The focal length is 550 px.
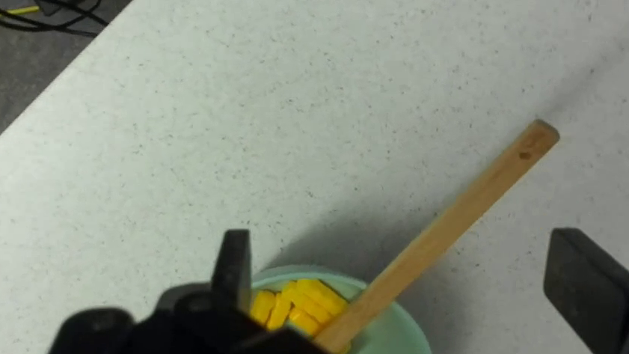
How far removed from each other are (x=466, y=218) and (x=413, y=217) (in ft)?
0.511

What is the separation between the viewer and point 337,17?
0.369 metres

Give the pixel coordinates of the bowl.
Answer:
[397,346]

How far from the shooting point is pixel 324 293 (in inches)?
15.60

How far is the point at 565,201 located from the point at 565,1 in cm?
14.5

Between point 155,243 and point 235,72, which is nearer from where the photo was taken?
point 235,72

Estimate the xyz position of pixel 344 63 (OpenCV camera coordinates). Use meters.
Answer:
(0.020, -0.078, 0.377)

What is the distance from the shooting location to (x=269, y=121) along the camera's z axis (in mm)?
382

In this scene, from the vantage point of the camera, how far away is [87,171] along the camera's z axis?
15.00 inches

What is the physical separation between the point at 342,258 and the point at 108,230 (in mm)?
174

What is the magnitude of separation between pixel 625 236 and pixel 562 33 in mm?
166

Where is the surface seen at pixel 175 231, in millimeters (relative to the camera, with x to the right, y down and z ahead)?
(-102, 40, 398)

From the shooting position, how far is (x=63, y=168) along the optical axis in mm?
379

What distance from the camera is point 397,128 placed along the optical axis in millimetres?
392

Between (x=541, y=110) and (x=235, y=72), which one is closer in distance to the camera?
(x=235, y=72)

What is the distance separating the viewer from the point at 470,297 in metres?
0.432

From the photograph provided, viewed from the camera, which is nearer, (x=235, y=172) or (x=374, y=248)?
(x=235, y=172)

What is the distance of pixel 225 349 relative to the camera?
0.314 feet
